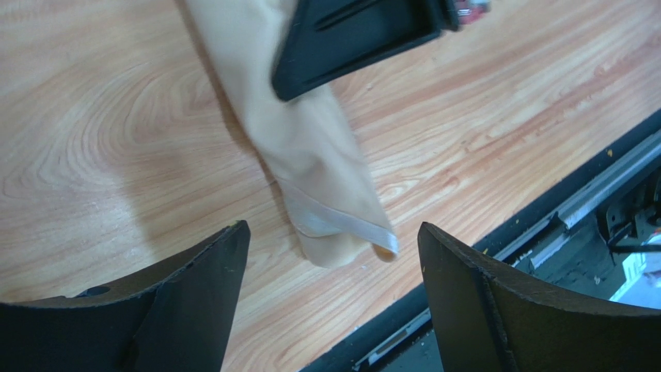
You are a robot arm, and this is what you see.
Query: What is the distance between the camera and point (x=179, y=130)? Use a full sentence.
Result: Relative to the camera, point (x=179, y=130) sits at a depth of 6.7 in.
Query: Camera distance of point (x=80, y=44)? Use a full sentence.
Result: The estimated depth of point (x=80, y=44) from the camera is 5.9 in.
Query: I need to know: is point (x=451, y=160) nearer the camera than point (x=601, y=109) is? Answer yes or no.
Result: Yes.
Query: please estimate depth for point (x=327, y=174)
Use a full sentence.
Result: Point (x=327, y=174) lies at roughly 6.6 in from the camera.
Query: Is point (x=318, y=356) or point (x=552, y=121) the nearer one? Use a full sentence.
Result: Comparing how far point (x=318, y=356) and point (x=552, y=121) are from the camera, the nearer is point (x=318, y=356).
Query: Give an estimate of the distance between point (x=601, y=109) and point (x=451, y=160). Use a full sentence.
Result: The 3D distance between point (x=601, y=109) and point (x=451, y=160) comes to 7.7 in.
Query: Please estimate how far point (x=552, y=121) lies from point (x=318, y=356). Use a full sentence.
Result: Point (x=552, y=121) and point (x=318, y=356) sit about 10.9 in from each other.
